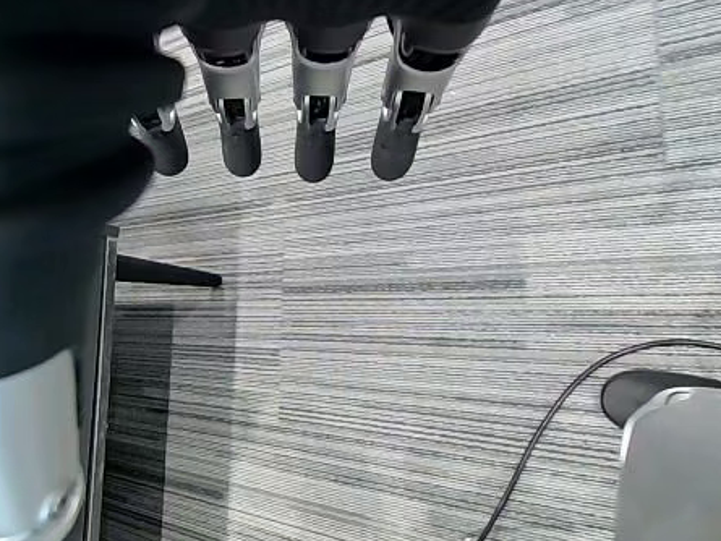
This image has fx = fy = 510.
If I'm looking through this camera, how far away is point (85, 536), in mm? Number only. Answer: 535
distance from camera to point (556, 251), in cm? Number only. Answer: 63.5
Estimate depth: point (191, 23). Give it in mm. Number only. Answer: 71
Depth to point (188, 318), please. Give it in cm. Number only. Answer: 87.5
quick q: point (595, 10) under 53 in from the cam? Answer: yep
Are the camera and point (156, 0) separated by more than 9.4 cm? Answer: nope
